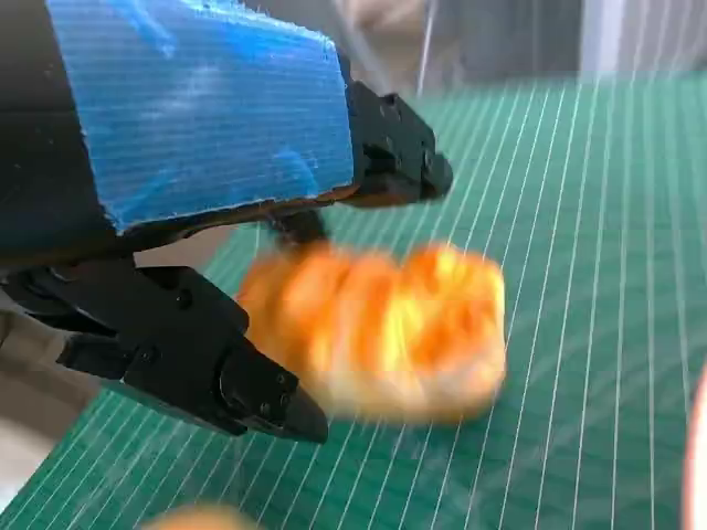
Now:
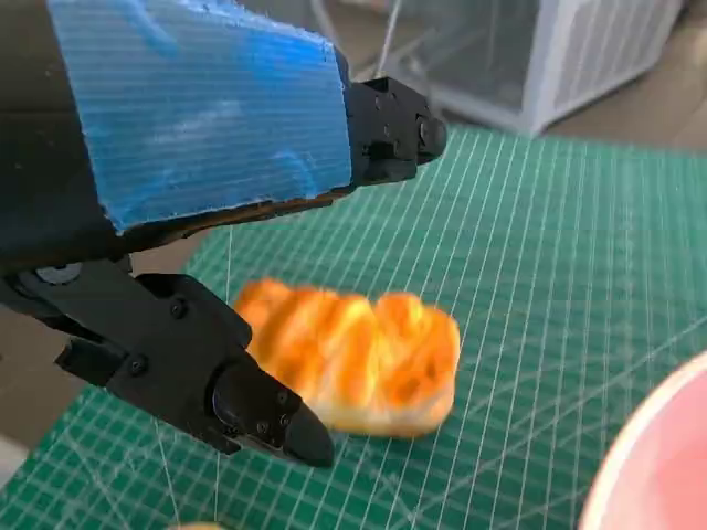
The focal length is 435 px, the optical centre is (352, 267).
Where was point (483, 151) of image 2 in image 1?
[525, 109]
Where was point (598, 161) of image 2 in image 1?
[667, 94]
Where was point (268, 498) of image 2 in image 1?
[290, 492]
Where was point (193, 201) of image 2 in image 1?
on the gripper
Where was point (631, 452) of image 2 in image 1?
out of view
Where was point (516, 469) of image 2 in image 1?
[602, 442]
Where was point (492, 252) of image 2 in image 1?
[545, 203]
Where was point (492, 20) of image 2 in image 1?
[534, 26]
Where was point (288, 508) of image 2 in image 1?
[313, 502]
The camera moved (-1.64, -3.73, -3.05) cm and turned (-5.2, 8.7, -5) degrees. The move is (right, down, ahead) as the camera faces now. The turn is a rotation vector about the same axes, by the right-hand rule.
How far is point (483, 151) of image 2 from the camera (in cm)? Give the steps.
Same point in image 1: (525, 109)
Lens distortion: small
Corrected for the turn = (525, 109) rotated by (5.2, -8.7, 5) degrees = (471, 85)
Shift in y = 85 - 151 = -66 px
Pixels from centre = 85 - 267 = -182 px
Depth = (focal length * move down - pixels from centre * move ahead) / shift = (435 * (-3.73) - (-182) * (-3.05)) / (-66) = (-1622.55 - 555.1) / (-66) = -2177.65 / (-66) = 33.0 cm
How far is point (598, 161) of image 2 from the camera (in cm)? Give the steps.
Same point in image 1: (667, 94)
Lens distortion: small
Corrected for the turn = (667, 94) rotated by (5.2, -8.7, 5) degrees = (599, 90)
Shift in y = 90 - 161 = -71 px
Pixels from centre = 90 - 267 = -177 px
Depth = (focal length * move down - pixels from centre * move ahead) / shift = (435 * (-3.73) - (-177) * (-3.05)) / (-71) = (-1622.55 - 539.85) / (-71) = -2162.4 / (-71) = 30.5 cm
